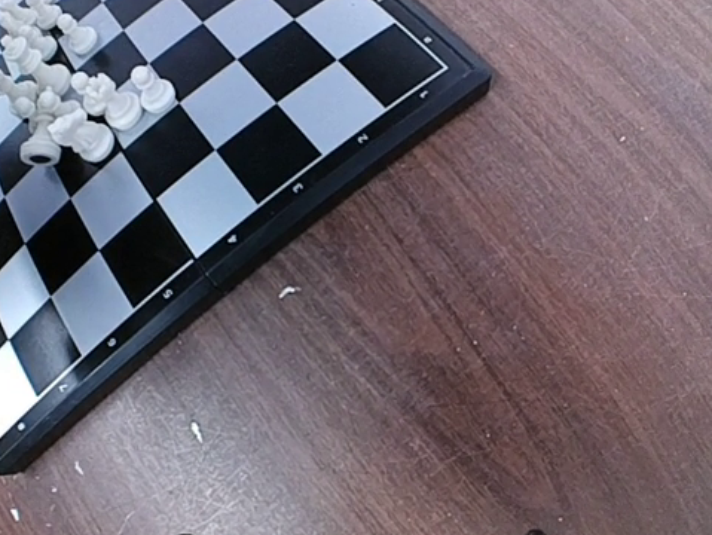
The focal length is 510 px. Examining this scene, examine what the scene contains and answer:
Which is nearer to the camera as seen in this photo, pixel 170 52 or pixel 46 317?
pixel 46 317

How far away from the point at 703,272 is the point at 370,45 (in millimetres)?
175

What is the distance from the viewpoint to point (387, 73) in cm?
19.8

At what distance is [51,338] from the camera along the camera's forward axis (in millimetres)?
188

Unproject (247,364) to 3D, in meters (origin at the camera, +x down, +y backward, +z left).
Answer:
(0.039, -0.195, 0.043)

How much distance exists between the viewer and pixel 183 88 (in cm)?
20.5

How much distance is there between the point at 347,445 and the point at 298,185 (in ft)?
0.333

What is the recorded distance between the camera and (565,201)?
197mm

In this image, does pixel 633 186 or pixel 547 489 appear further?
pixel 633 186

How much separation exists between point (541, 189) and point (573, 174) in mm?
17

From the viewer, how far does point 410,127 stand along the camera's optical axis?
0.193 metres

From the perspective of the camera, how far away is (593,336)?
0.608 ft

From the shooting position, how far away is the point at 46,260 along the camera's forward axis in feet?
0.640

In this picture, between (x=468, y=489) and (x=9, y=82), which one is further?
(x=9, y=82)

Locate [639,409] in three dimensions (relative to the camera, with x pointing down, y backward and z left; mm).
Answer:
(56, -177, -116)

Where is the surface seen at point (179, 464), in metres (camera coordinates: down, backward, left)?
(0.081, -0.189, 0.073)

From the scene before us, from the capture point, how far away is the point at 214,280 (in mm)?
188

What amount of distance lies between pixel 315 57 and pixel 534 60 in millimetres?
100

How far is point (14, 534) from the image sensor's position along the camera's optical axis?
18.7 cm

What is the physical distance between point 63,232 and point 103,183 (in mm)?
28

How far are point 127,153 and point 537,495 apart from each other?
0.727 feet
